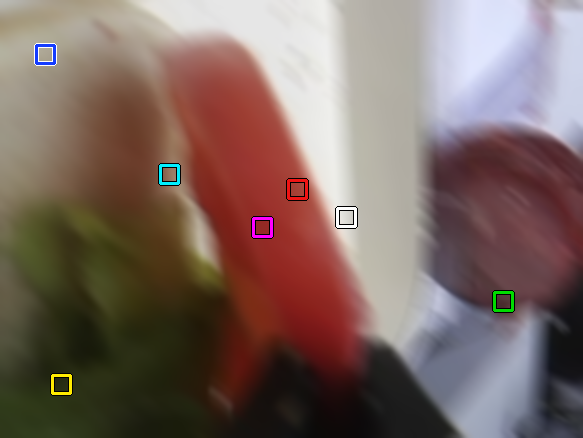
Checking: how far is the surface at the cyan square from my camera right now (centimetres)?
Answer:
16.0 centimetres.
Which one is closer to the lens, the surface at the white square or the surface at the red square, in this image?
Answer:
The surface at the red square.
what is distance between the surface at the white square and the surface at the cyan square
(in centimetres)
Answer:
11.0 centimetres.
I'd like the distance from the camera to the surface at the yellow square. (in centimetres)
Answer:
13.2 centimetres.
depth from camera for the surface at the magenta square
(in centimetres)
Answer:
10.5 centimetres.
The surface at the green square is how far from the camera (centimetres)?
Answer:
27.6 centimetres.
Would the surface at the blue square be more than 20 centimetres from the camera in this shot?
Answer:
No.
